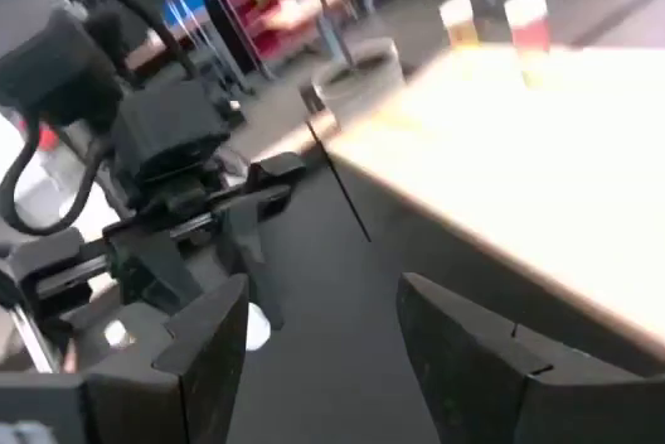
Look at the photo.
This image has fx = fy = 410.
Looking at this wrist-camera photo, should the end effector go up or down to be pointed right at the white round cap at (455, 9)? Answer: Up.
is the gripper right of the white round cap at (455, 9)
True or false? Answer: False.
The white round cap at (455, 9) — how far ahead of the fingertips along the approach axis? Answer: 0.332 m.
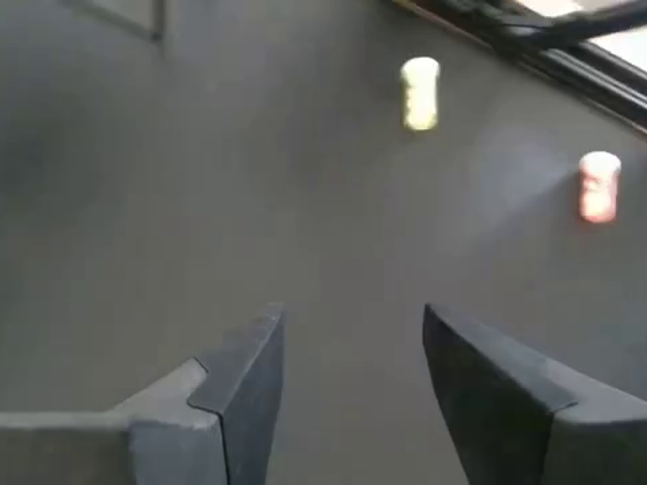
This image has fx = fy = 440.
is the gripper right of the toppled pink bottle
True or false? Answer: False.
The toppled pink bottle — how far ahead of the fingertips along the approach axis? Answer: 0.295 m.
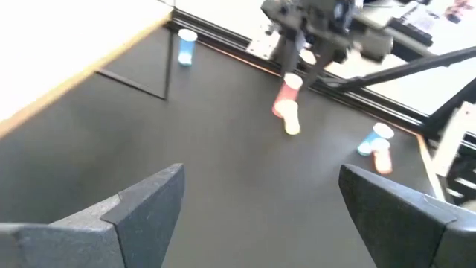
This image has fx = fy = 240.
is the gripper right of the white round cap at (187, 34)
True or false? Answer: True.
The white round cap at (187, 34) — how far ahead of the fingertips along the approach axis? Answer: 0.377 m.
